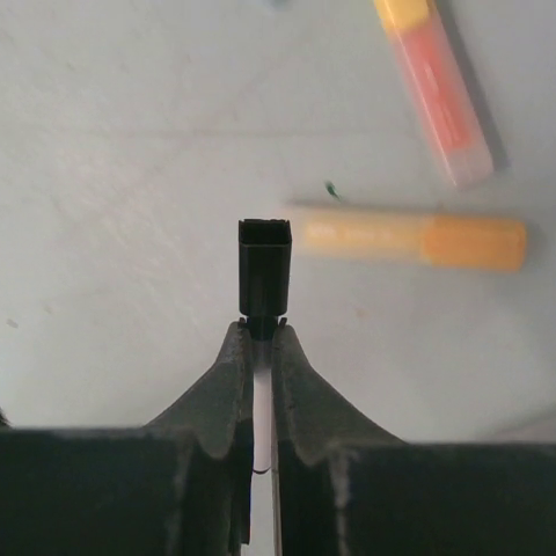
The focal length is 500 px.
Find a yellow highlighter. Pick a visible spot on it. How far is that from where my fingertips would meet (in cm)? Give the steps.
Where the fingertips would meet: pixel (264, 335), depth ≈ 14.9 cm
Yellow highlighter: pixel (440, 240), depth ≈ 22.5 cm
Forward = object depth − fingertip depth = 22.5 − 14.9 = 7.6 cm
Right of the fingertips ≈ 7.9 cm
Down from the fingertips ≈ -3.4 cm
Straight-line distance = √(forward² + right² + down²) = √(7.6² + 7.9² + (-3.4)²) = 11.5 cm
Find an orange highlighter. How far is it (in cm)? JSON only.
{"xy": [444, 86], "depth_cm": 21.9}
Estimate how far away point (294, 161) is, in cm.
25.2
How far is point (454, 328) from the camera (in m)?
0.244
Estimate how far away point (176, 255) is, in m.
0.274
